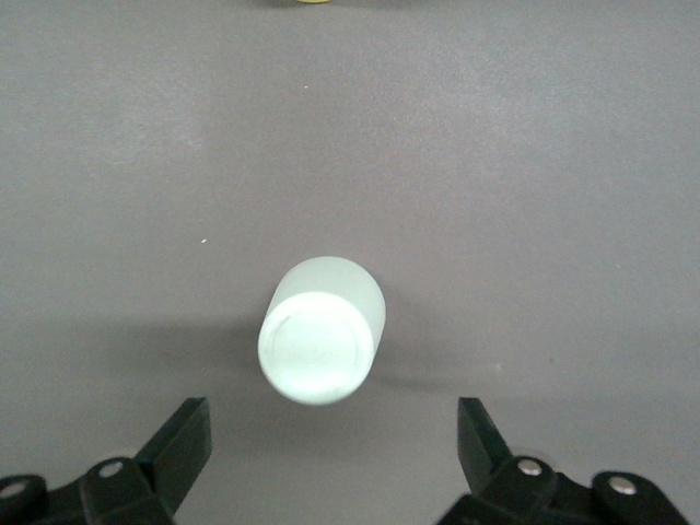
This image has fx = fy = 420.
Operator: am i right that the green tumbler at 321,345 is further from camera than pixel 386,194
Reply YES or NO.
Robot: NO
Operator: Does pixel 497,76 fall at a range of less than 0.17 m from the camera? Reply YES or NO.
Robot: NO
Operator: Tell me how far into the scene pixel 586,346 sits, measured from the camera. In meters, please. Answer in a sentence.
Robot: Pixel 586,346 sits 0.289 m from the camera.
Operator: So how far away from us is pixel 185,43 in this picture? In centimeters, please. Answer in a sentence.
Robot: The depth of pixel 185,43 is 27.1 cm.
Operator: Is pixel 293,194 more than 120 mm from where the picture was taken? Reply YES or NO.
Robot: YES
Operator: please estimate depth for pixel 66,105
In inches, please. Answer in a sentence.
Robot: The range from the camera to pixel 66,105 is 10.8 in.
